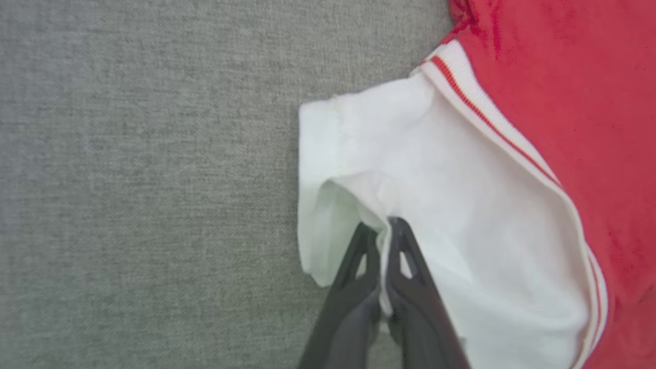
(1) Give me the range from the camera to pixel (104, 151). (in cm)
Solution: 12.0 centimeters
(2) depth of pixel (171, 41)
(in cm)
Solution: 12.7 centimeters
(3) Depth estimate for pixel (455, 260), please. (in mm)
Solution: 120 millimeters
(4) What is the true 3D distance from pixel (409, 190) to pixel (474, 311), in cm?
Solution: 4.3 centimeters
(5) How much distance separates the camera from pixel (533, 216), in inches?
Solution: 4.8 inches
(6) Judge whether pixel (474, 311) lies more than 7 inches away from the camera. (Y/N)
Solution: N
